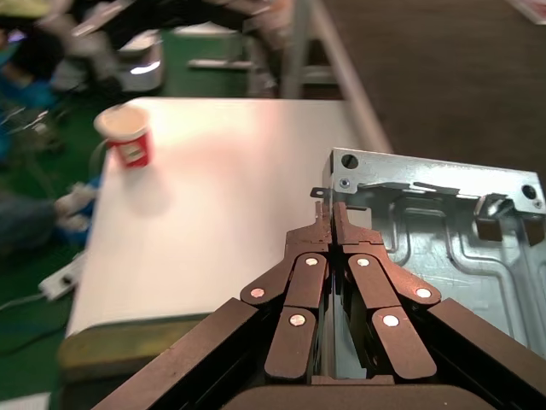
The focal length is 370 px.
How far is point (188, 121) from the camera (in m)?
0.829
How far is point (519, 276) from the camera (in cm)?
16.2
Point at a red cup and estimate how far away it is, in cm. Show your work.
Pixel: (121, 121)
Edges: (119, 105), (126, 167)
Span in pixels = sqrt((126 - 119)^2 + (167 - 105)^2) = 62 px
True span ≈ 11.7 cm
Distance = focal length * true span / span in pixels = 370 * 11.7 / 62 = 69.8 cm
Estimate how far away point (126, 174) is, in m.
0.727
